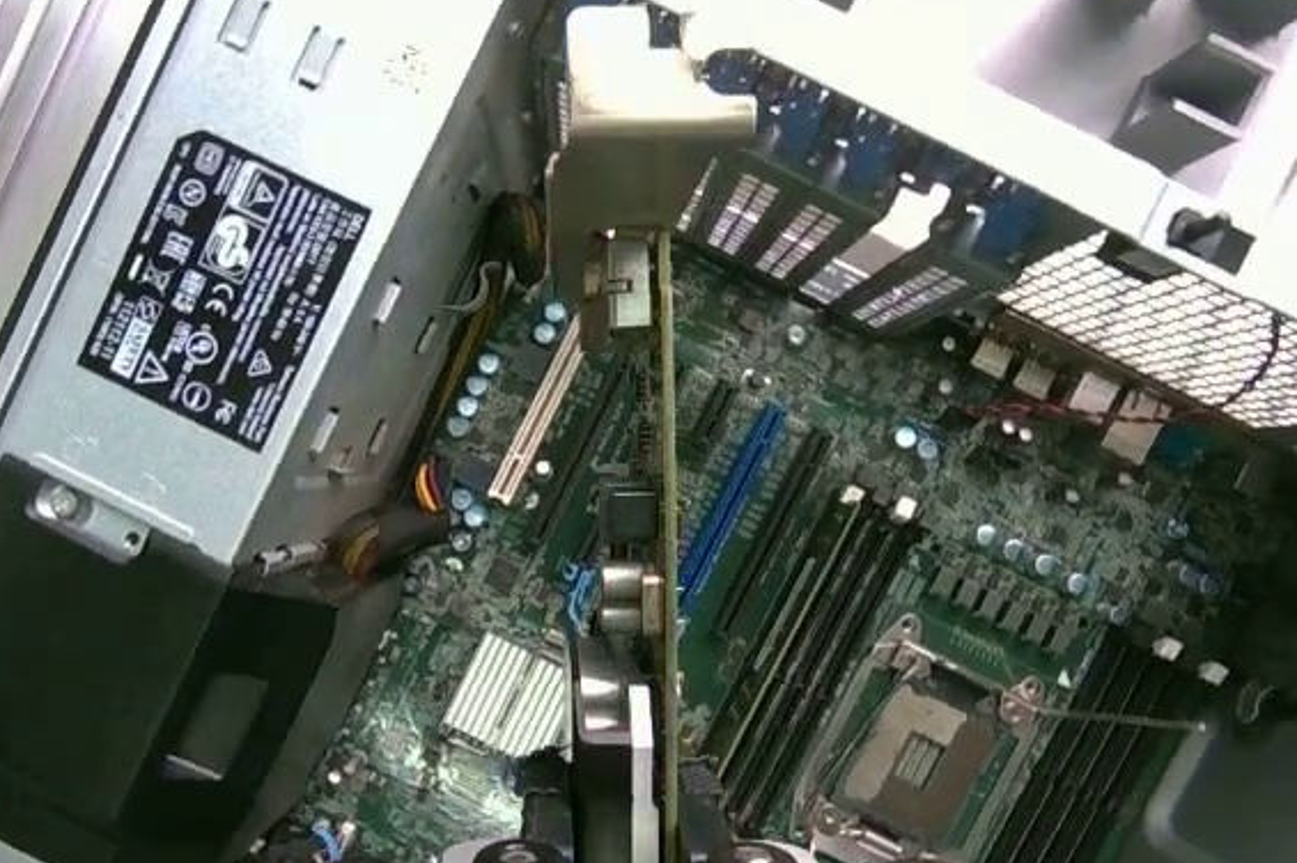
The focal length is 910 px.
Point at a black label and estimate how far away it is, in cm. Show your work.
Pixel: (267, 294)
Edges: (167, 406), (279, 165)
Span in the image = √((279 - 167)² + (406 - 165)²) = 266 px
Real span ≈ 6.4 cm
Distance = focal length × real span / span in the image = 910 × 6.4 / 266 = 21.9 cm
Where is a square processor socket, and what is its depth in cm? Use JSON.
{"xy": [919, 742], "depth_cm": 36.2}
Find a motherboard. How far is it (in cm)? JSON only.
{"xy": [861, 526], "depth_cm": 35.4}
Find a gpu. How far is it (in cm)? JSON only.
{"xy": [620, 710], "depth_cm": 13.2}
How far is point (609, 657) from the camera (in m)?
0.143
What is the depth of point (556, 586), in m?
0.363
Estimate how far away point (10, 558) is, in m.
0.221
